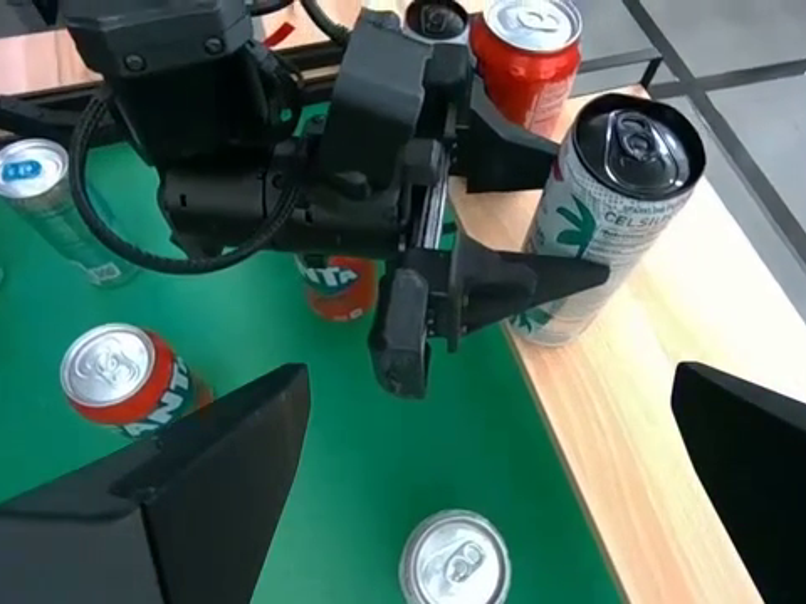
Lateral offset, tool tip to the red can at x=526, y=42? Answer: Right by 2.9 cm
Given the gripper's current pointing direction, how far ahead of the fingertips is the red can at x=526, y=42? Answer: Roughly 22.3 cm
